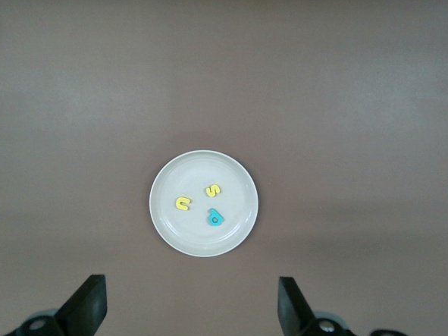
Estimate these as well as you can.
(1) How far from the camera would you say the plate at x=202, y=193 is?
Solution: Approx. 21.7 inches.
